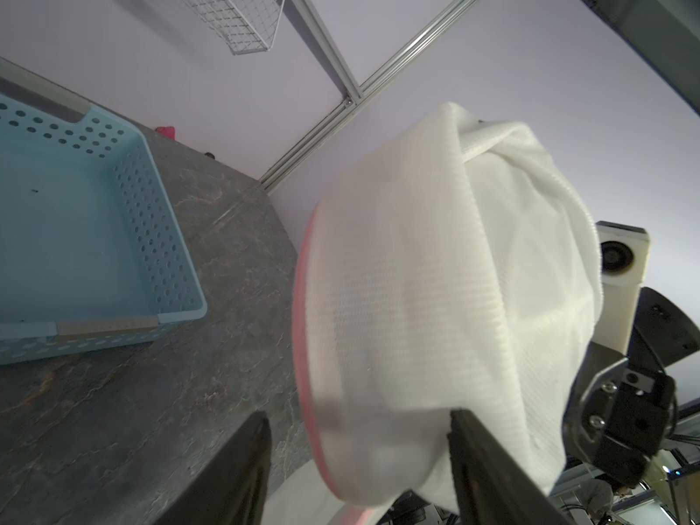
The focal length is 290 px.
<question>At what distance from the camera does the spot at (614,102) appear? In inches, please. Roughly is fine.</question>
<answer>25 inches</answer>
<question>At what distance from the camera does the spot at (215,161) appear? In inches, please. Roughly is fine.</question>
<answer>29 inches</answer>
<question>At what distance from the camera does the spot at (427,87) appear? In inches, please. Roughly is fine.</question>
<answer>31 inches</answer>
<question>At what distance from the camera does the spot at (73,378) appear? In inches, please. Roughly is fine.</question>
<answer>12 inches</answer>
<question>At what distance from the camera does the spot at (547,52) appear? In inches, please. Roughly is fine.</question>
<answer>27 inches</answer>
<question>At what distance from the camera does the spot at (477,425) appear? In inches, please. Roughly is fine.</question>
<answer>3 inches</answer>
